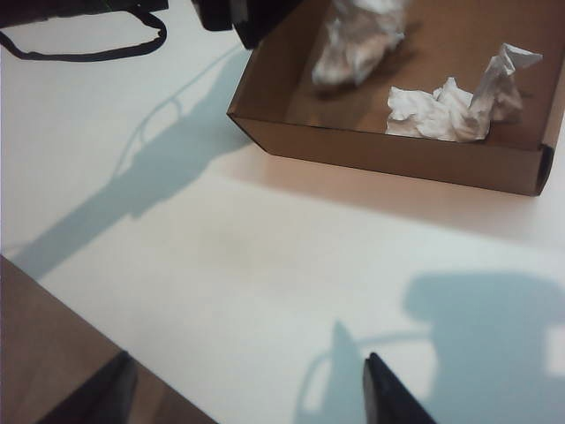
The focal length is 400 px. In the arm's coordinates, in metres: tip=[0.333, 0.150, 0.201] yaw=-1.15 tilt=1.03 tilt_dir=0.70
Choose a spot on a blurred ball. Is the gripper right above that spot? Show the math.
Blurred ball: pixel (357, 36)
Spot straight below the gripper: (396, 383)
Error right in the image ≈ 0.000 m
Error up in the image ≈ 0.242 m
Image right, in the arm's axes = (cos(yaw), sin(yaw)) = (cos(-1.15), sin(-1.15)) = (0.408, -0.913)
Image up, in the arm's axes = (-sin(yaw), cos(yaw)) = (0.913, 0.408)
Move = error right × image right + error up × image up = 0.000 × (0.408, -0.913) + 0.242 × (0.913, 0.408) = (0.221, 0.099) m
New position = tip + move = (0.333, 0.150) + (0.221, 0.099) = (0.554, 0.249) m
Distance to move = √(0.221² + 0.099²) = 0.242 m
Lined up (within 0.02 m)? 0.242 ≥ 0.02, so no
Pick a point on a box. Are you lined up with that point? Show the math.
Box: pixel (371, 149)
Spot straight below the gripper: (396, 383)
Error right in the image ≈ 0.004 m
Error up in the image ≈ 0.139 m
Image right, in the arm's axes = (cos(yaw), sin(yaw)) = (cos(-1.15), sin(-1.15)) = (0.408, -0.913)
Image up, in the arm's axes = (-sin(yaw), cos(yaw)) = (0.913, 0.408)
Move = error right × image right + error up × image up = 0.004 × (0.408, -0.913) + 0.139 × (0.913, 0.408) = (0.129, 0.053) m
New position = tip + move = (0.333, 0.150) + (0.129, 0.053) = (0.462, 0.203) m
Distance to move = √(0.129² + 0.053²) = 0.139 m
Lined up (within 0.02 m)? 0.139 ≥ 0.02, so no
